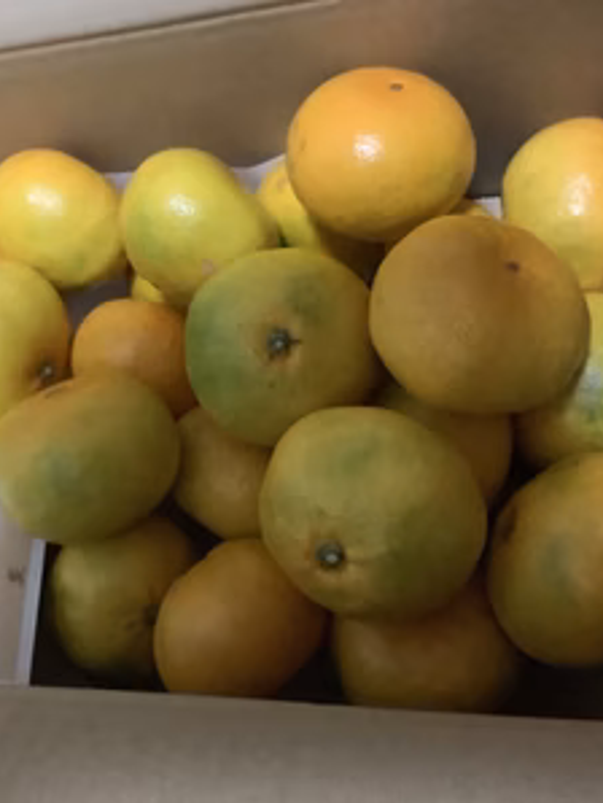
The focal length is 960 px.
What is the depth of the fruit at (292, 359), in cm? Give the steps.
Edges: (270, 249), (270, 447)
Real span ≈ 8.3 cm
Span in pixels = 447 − 249 = 198 px
Distance from the camera = focal length × real span ÷ span in pixels = 960 × 8.3 ÷ 198 = 40.2 cm
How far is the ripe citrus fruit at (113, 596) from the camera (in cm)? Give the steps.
Edges: (148, 518), (148, 674)
Real span ≈ 7.2 cm
Span in pixels = 674 − 518 = 156 px
Distance from the camera = focal length × real span ÷ span in pixels = 960 × 7.2 ÷ 156 = 44.3 cm
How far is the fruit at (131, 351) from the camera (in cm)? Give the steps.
Edges: (71, 357), (184, 357)
Real span ≈ 5.8 cm
Span in pixels = 184 − 71 = 113 px
Distance from the camera = focal length × real span ÷ span in pixels = 960 × 5.8 ÷ 113 = 49.3 cm
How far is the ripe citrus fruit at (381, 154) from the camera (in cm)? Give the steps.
Edges: (285, 154), (477, 154)
Real span ≈ 8.3 cm
Span in pixels = 477 − 285 = 192 px
Distance from the camera = focal length × real span ÷ span in pixels = 960 × 8.3 ÷ 192 = 41.5 cm
